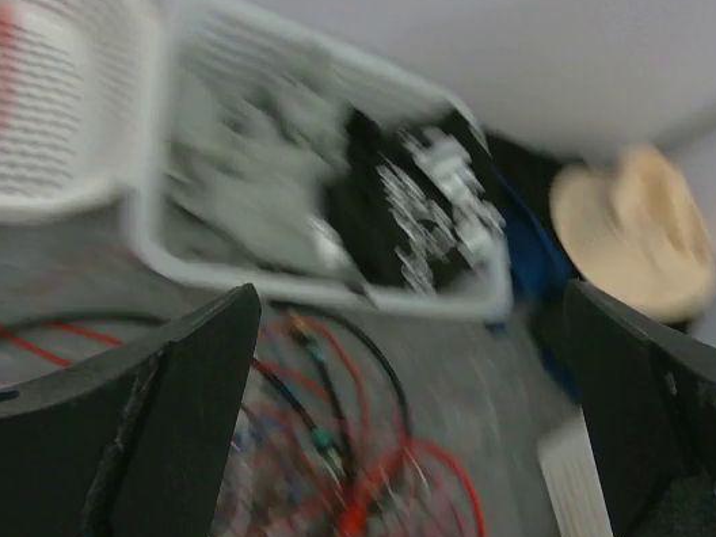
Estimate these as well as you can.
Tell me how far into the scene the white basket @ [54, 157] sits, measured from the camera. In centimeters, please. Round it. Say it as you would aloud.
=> forty-two centimetres
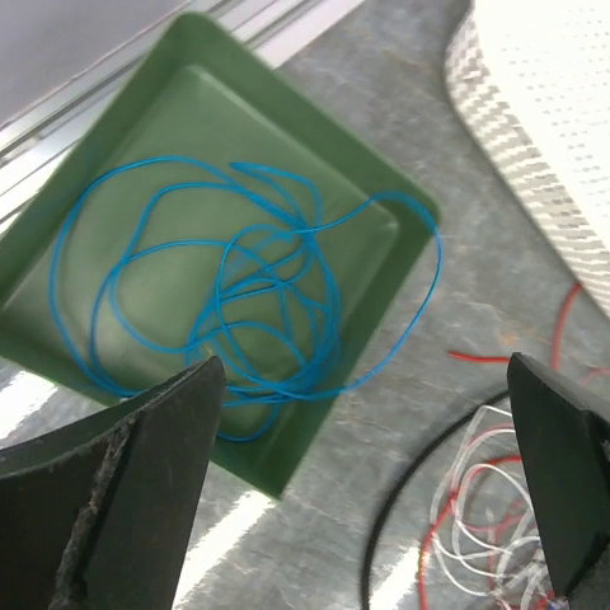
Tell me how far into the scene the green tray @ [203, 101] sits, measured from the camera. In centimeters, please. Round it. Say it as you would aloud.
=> thirty-one centimetres
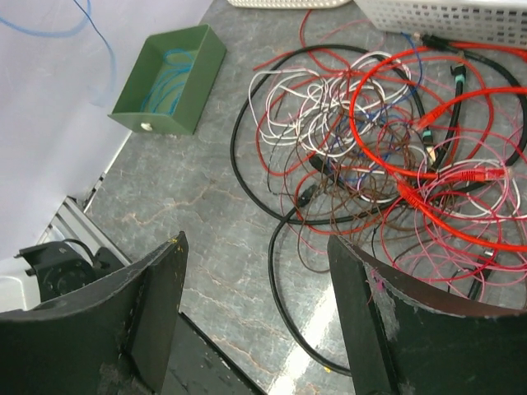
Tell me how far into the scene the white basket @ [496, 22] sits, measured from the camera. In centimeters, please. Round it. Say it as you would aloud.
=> thirty-two centimetres
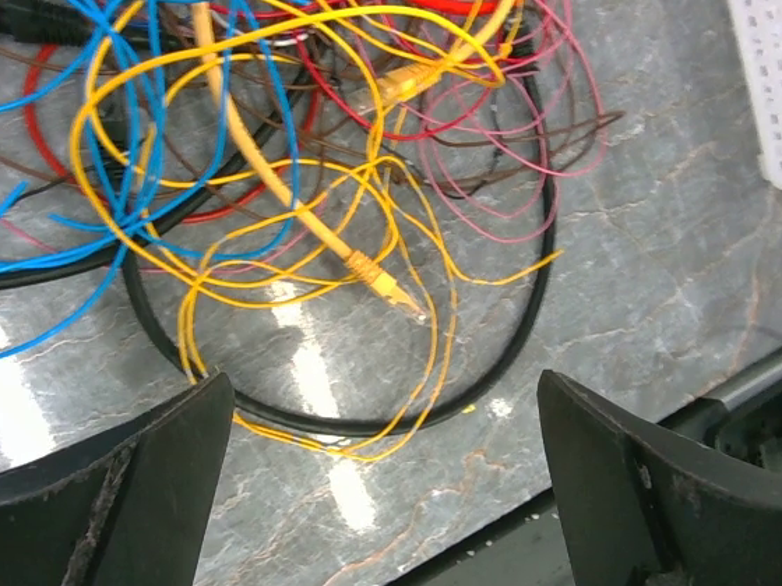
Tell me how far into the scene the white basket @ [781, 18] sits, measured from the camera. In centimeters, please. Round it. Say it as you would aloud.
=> thirty-two centimetres
